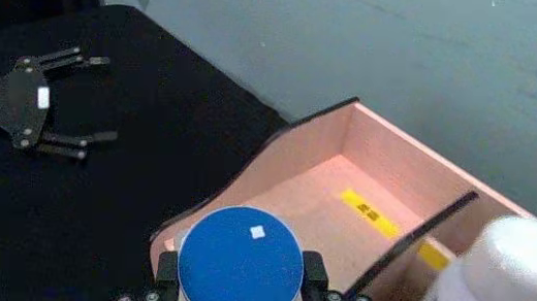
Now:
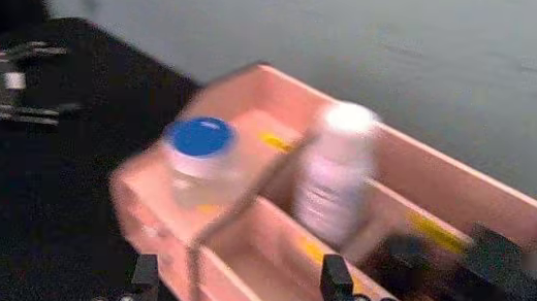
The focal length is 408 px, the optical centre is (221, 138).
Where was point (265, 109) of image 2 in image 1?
[354, 159]
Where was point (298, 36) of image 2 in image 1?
[400, 63]
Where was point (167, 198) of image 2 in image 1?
hidden
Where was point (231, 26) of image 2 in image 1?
[310, 38]
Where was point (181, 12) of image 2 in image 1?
[248, 15]
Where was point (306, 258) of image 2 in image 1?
out of view
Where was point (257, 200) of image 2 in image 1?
out of view
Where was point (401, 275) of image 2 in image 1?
out of view
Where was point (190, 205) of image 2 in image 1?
hidden
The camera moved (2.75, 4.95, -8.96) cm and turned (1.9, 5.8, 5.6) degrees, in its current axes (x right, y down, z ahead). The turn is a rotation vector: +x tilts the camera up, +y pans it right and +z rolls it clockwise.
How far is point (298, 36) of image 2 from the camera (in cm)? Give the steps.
In image 1: (400, 63)
Lens distortion: small
Without the rotation = (400, 63) rotated by (-1.9, -5.8, -5.6) degrees = (345, 65)
Shift in x = 345 - 298 = 47 px
Pixels from centre = 345 - 221 = 124 px
Depth = (focal length * move right - pixels from centre * move ahead) / shift = (408 * 2.75 - 124 * (-8.96)) / 47 = (1122 - (-1111.04)) / 47 = 2233.04 / 47 = 47.5 cm
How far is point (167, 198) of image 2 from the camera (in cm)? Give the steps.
In image 1: hidden, so can't triangulate
Depth by eye: about 34.5 cm
